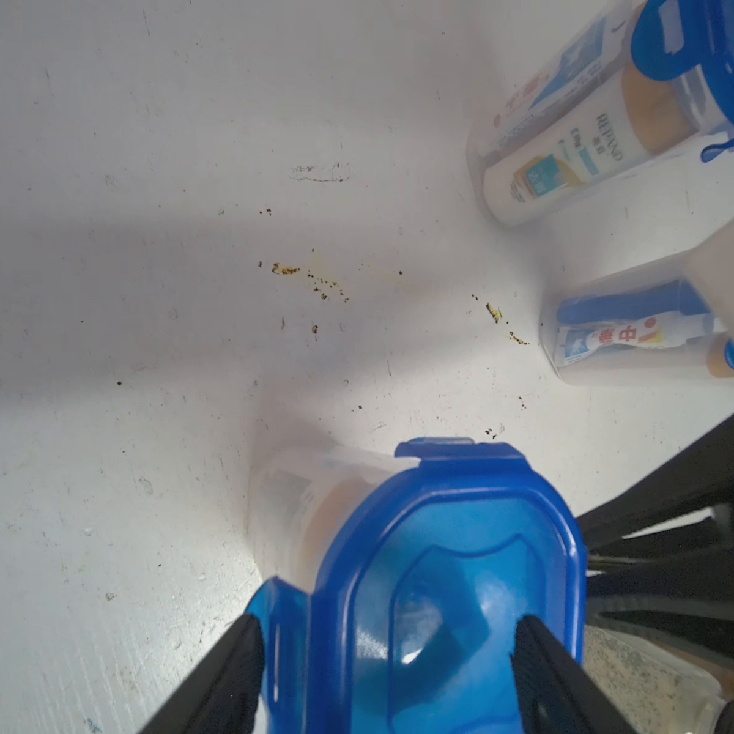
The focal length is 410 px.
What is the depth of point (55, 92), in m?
0.183
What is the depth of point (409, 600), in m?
0.100
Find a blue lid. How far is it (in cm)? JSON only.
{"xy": [455, 554], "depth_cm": 10.5}
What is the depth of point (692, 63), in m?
0.164
